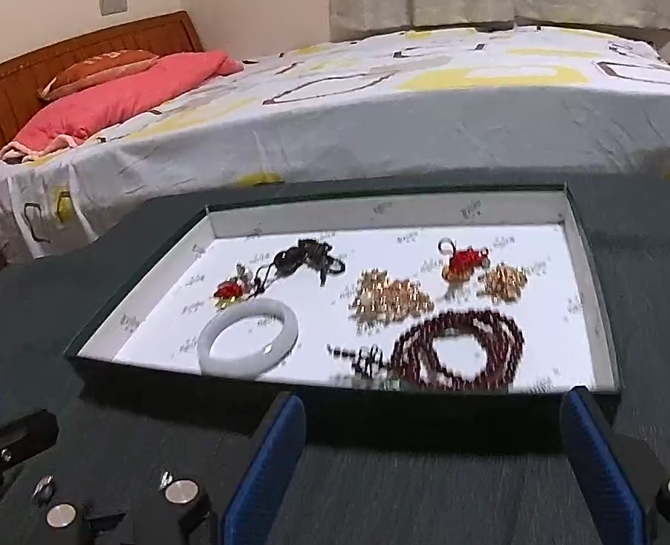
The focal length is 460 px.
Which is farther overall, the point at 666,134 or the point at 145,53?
the point at 145,53

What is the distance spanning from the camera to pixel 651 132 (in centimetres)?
41.4

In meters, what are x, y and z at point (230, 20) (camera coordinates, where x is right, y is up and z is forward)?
(-0.593, 1.264, 2.038)

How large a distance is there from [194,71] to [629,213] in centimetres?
157.0

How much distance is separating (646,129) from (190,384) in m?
0.520

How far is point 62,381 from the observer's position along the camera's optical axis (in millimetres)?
305

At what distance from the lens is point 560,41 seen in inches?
41.68

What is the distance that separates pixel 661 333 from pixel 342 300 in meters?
0.204

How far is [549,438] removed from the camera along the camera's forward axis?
6.87 inches

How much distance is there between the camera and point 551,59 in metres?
0.679

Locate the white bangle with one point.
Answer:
(247, 339)

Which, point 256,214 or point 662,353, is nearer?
point 662,353

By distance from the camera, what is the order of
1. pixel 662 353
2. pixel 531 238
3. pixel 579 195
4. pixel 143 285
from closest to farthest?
pixel 662 353, pixel 531 238, pixel 143 285, pixel 579 195

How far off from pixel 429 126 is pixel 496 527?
0.473 m

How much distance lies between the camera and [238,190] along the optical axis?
0.639 meters

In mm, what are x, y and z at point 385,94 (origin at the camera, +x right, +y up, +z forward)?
(58, 231, 557)

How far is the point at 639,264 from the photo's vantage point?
26.2 cm

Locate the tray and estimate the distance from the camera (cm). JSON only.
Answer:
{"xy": [593, 308], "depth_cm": 21.3}

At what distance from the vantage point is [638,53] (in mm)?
964
